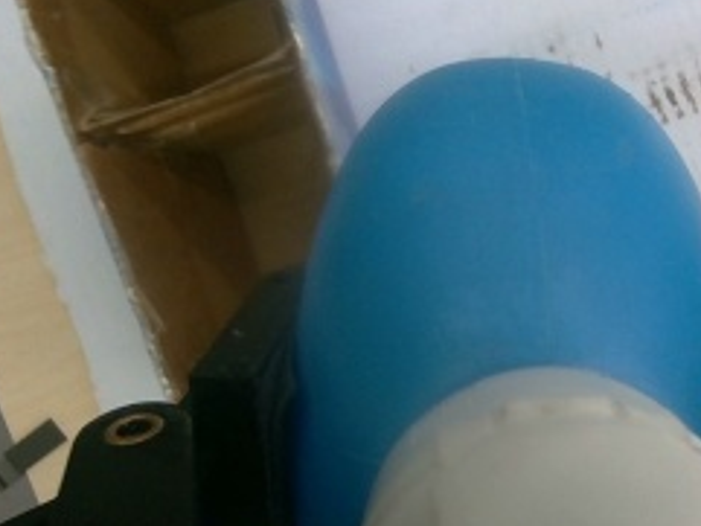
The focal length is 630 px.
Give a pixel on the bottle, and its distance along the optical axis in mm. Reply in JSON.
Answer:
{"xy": [519, 274], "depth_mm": 74}

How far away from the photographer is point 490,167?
81 mm

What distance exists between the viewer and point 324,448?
0.262ft

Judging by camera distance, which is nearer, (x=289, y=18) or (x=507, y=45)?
(x=289, y=18)

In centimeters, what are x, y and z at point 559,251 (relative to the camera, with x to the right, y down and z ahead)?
(2.6, -0.1, 7.5)

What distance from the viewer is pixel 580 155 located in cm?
8.2

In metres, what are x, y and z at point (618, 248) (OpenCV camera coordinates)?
(0.034, -0.002, 0.076)

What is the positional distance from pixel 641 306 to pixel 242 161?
38.8cm

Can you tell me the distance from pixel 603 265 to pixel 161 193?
0.965 ft

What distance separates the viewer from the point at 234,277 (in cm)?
39.3

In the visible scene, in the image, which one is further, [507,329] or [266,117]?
[266,117]

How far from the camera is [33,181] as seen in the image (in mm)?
470

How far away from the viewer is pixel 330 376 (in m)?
0.08

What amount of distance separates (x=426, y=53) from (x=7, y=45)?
0.933 feet

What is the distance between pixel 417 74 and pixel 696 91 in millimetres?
189

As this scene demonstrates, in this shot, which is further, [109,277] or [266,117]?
[109,277]

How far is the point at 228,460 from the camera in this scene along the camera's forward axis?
80 mm

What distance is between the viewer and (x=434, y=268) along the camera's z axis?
77 millimetres
